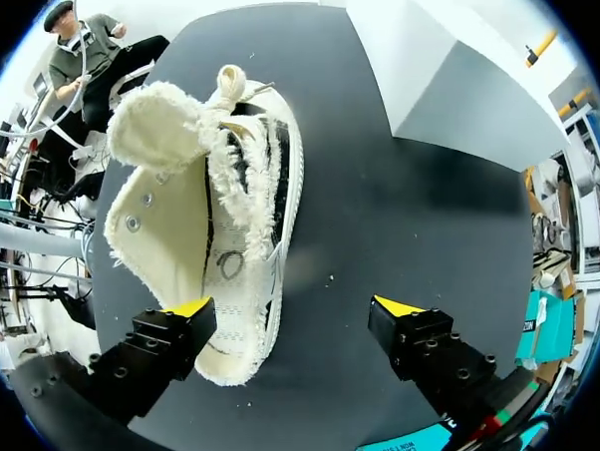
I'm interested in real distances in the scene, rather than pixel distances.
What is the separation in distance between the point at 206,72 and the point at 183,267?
267 mm

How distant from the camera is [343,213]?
0.615 feet

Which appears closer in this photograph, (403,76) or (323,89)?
(403,76)

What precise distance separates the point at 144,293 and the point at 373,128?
30.7 cm

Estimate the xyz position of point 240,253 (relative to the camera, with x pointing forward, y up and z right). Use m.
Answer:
(0.171, -0.024, -0.050)

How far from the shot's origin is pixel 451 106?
0.133m

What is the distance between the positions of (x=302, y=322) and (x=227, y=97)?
0.187m

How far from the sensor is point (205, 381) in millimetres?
158

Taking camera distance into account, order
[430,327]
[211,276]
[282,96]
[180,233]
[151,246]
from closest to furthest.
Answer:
[430,327] < [151,246] < [180,233] < [211,276] < [282,96]

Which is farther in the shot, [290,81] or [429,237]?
[290,81]

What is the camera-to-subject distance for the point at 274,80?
21.4 centimetres

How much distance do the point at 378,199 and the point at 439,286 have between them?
11.3 centimetres

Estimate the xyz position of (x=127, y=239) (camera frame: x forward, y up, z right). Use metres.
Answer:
(0.094, -0.008, -0.103)

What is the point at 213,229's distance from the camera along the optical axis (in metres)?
0.174

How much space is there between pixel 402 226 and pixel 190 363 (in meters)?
0.197

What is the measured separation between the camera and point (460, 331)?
167mm

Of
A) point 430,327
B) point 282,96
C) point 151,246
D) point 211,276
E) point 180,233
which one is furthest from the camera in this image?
point 282,96

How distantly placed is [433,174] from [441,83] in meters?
0.108

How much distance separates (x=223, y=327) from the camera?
159 mm

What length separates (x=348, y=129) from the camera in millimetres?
202

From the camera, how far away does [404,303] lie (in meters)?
0.174

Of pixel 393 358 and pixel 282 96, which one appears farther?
pixel 282 96

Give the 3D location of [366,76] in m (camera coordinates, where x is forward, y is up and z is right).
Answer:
(0.218, 0.198, 0.089)
